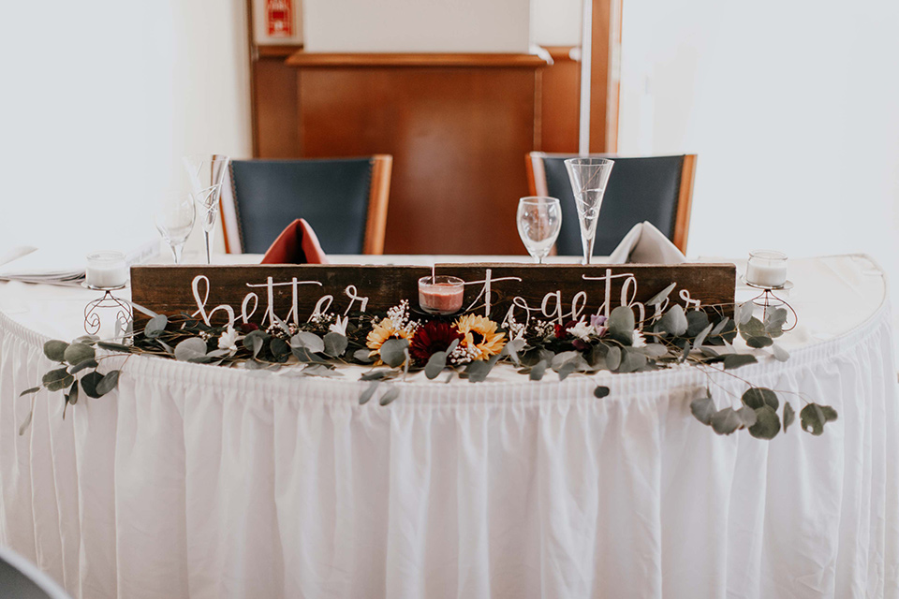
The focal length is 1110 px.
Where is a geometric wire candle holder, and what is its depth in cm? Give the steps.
Position in the image: (773, 301)
Opposite edges: (744, 278), (798, 323)
Size in the image = sqrt((798 - 744)^2 + (323 - 278)^2) = 70 px
Physical size ≈ 14.8 cm
Depth = focal length * physical size / size in the image = 1110 * 14.8 / 70 = 234.7 cm
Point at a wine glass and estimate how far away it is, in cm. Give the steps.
Position in the image: (207, 190)
Opposite edges: (206, 154), (209, 263)
Size in the image = sqrt((209 - 206)^2 + (263 - 154)^2) = 109 px
Physical size ≈ 23.4 cm
Depth = focal length * physical size / size in the image = 1110 * 23.4 / 109 = 238.3 cm
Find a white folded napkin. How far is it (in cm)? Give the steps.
Position in the image: (646, 247)
Opposite edges: (616, 247), (680, 251)
Size in the image = sqrt((680 - 616)^2 + (251 - 247)^2) = 64 px
Physical size ≈ 13.5 cm
Depth = focal length * physical size / size in the image = 1110 * 13.5 / 64 = 234.1 cm
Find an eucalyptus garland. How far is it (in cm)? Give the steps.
Position in the image: (469, 352)
Opposite edges: (48, 346), (834, 414)
Size in the image = sqrt((834 - 48)^2 + (414 - 346)^2) = 789 px
Physical size ≈ 142.8 cm
Depth = focal length * physical size / size in the image = 1110 * 142.8 / 789 = 200.9 cm
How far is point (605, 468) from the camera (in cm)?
195.9
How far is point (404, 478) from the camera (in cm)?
190.8
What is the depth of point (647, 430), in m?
1.925
